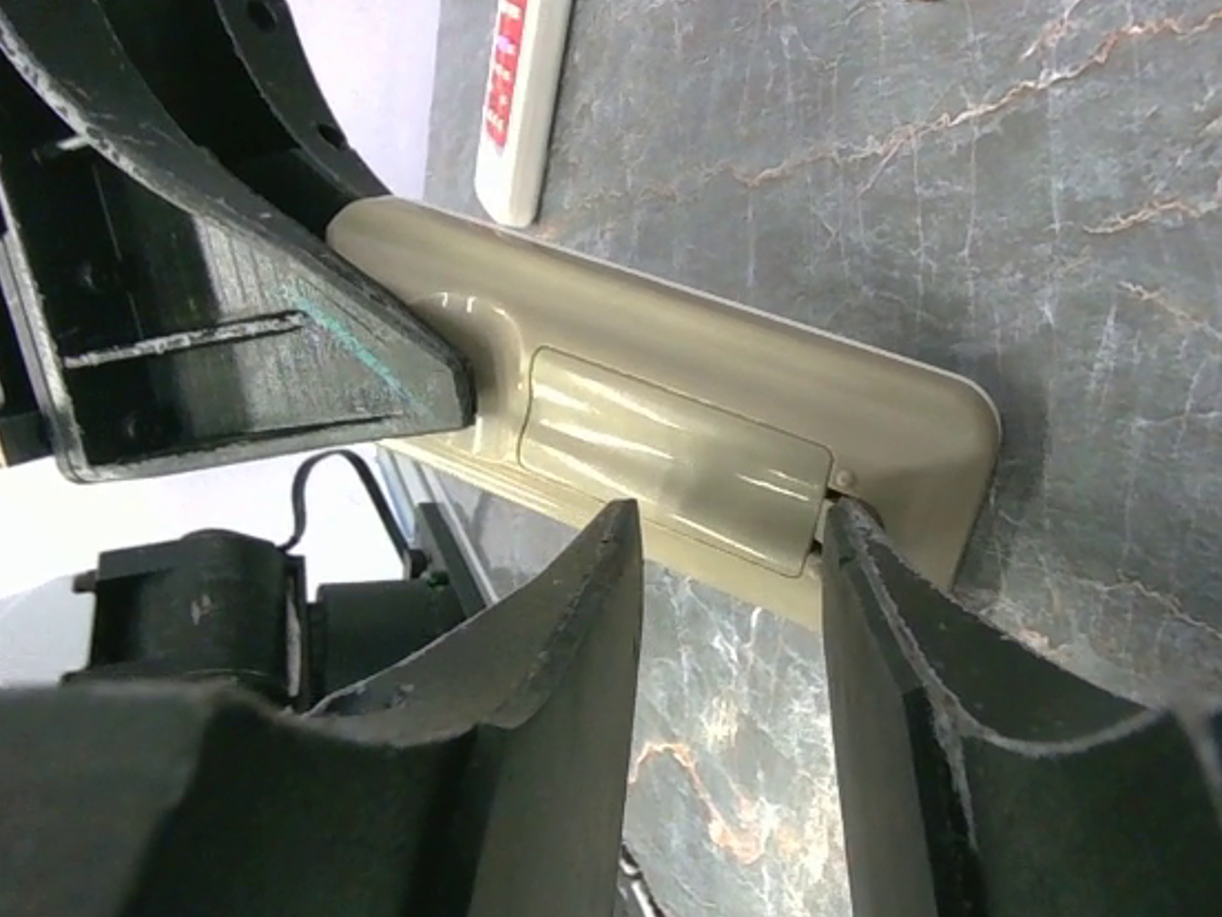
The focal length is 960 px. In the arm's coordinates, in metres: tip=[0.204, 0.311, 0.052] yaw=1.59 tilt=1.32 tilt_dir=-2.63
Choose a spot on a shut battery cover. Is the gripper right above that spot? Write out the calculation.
Shut battery cover: at (674, 457)
Going straight down, the gripper lands at: (755, 518)
Offset right in the image ≈ -0.010 m
Offset up in the image ≈ 0.010 m
Image right, in the arm's axes = (cos(yaw), sin(yaw)) = (cos(1.59), sin(1.59)) = (-0.019, 1.000)
Image up, in the arm's axes = (-sin(yaw), cos(yaw)) = (-1.000, -0.019)
Move = offset right * image right + offset up * image up = -0.010 * (-0.019, 1.000) + 0.010 * (-1.000, -0.019) = (-0.010, -0.010) m
New position = tip + move = (0.204, 0.311) + (-0.010, -0.010) = (0.194, 0.301) m
Distance to move = sqrt((-0.010)^2 + (-0.010)^2) = 0.014 m
Lined up (within 0.02 m)? 0.014 < 0.02, so yes
